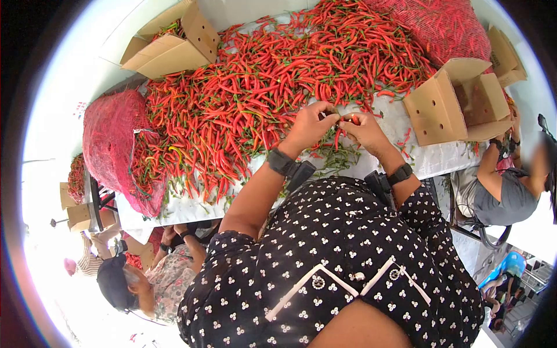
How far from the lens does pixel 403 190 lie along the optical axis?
30.0cm

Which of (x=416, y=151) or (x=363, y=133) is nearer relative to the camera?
(x=363, y=133)

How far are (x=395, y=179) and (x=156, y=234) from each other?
127.9 cm

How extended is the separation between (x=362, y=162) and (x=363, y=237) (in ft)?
0.988

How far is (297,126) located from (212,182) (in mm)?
309

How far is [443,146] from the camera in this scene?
425 mm

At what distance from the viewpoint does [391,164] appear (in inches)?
12.33

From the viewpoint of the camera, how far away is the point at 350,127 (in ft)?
1.126

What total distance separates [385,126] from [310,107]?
25.8cm

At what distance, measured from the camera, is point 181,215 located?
0.521 m

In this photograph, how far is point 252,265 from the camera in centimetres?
17.9

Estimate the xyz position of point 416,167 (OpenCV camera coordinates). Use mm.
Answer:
(368, -51, 444)

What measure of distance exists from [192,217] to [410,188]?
0.610 metres

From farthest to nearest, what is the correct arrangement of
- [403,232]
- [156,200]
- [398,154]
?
1. [156,200]
2. [398,154]
3. [403,232]

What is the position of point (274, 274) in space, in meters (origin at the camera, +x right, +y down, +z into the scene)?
(-0.021, 0.093, 0.167)

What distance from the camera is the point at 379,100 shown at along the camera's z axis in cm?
43.9

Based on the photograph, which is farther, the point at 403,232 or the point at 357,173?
the point at 357,173

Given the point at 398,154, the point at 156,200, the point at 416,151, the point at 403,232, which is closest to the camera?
the point at 403,232

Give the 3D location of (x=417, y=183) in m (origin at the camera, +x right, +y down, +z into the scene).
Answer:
(0.241, -0.001, 0.289)

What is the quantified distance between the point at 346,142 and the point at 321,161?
0.084 meters

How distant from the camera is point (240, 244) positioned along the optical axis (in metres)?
0.240

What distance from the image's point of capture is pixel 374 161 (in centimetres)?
44.5

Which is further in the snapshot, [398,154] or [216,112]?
[216,112]
